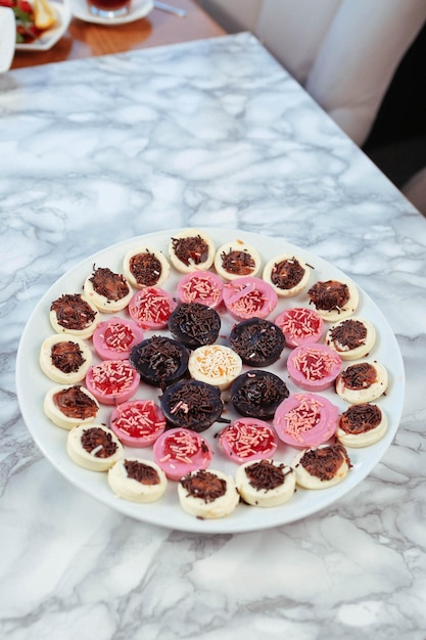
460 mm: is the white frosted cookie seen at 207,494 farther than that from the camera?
yes

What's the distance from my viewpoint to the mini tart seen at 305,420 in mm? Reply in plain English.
Its depth is about 863 mm.

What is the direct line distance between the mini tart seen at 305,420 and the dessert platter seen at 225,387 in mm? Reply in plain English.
Looks like 76 mm.

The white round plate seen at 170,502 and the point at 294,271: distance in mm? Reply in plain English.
I get 262 mm.

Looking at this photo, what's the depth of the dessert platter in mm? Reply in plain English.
It's 902 mm away.

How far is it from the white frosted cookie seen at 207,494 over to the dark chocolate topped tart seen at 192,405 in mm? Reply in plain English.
The distance is about 83 mm.

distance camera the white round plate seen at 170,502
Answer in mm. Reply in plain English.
Depth: 818 mm.

